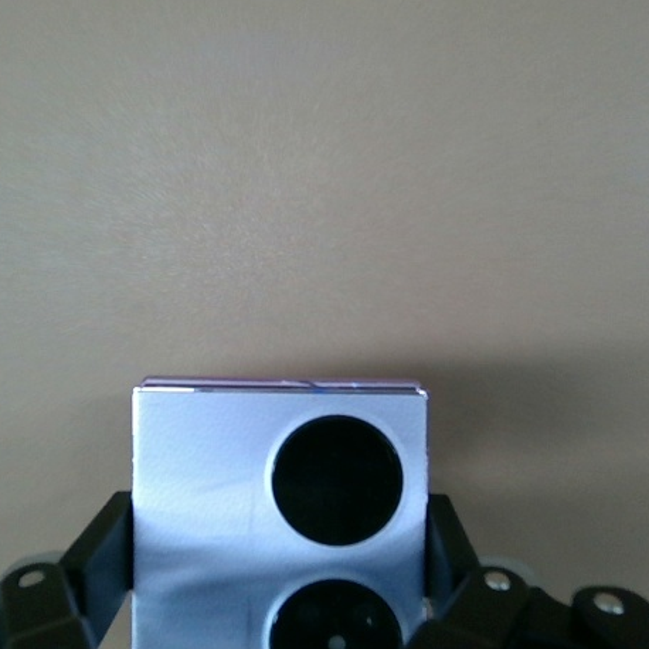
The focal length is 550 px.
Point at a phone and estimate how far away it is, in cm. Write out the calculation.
Position in the image: (282, 489)
Edge pixels: (133, 515), (425, 515)
Span in the image = 425 - 133 = 292 px
Actual span ≈ 7.4 cm
Depth = focal length * actual span / span in the image = 550 * 7.4 / 292 = 13.9 cm
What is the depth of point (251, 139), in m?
0.18
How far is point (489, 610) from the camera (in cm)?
10.1
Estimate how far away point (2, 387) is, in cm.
18.5
